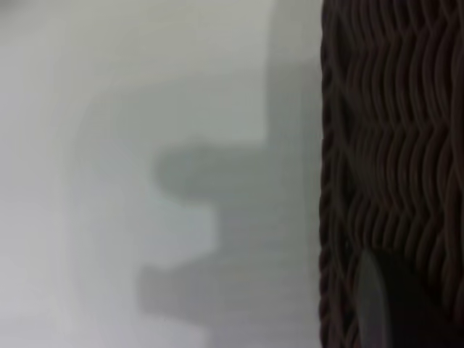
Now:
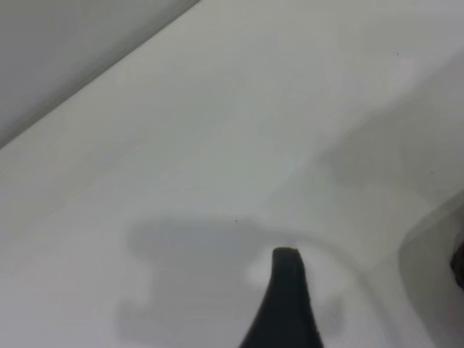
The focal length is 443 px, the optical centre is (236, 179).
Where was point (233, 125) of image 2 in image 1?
[252, 54]
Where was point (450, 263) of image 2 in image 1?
out of view
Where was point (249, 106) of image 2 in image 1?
[277, 33]
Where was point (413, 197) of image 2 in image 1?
out of view
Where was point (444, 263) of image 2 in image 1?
out of view
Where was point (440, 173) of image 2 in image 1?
out of view
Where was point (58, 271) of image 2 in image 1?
[8, 208]
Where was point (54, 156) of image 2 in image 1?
[19, 63]
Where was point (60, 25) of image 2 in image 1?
out of view
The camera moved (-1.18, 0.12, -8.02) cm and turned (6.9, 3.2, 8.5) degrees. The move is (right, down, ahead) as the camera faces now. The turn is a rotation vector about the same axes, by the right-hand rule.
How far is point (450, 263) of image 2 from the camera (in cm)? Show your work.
Same point in image 1: out of view, so can't triangulate
Depth ≈ 35.0 cm
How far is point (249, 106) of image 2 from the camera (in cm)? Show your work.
Same point in image 1: (277, 33)
Lens distortion: small
Without the rotation = (277, 33) rotated by (-6.9, -3.2, -8.5) degrees = (234, 88)
Shift in y = 88 - 106 = -18 px
Pixels from centre = 88 - 179 = -91 px
Depth = (focal length × move down - pixels from centre × move ahead) / shift = (443 × 0.12 - (-91) × (-8.02)) / (-18) = (53.16 - 729.82) / (-18) = -676.66 / (-18) = 37.6 cm
